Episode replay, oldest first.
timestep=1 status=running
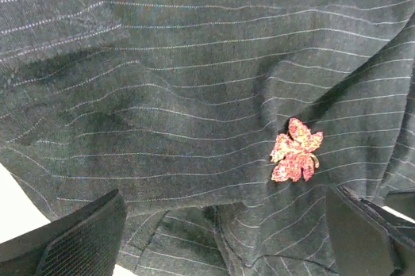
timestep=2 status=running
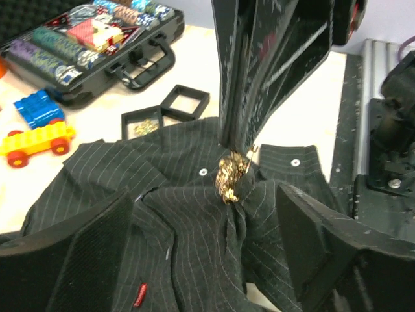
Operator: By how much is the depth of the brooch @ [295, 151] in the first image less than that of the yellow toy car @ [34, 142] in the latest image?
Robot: 20.8 centimeters.
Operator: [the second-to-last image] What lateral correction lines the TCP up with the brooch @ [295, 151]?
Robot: Right 4.3 centimeters.
